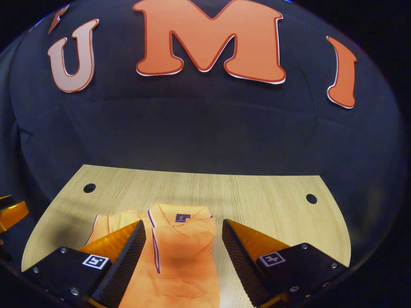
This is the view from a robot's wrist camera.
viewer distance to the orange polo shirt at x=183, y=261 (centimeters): 25.4
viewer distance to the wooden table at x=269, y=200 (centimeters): 45.4
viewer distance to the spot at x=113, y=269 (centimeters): 5.1
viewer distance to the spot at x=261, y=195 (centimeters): 47.2
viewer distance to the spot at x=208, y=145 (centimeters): 46.6
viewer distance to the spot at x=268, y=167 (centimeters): 52.5
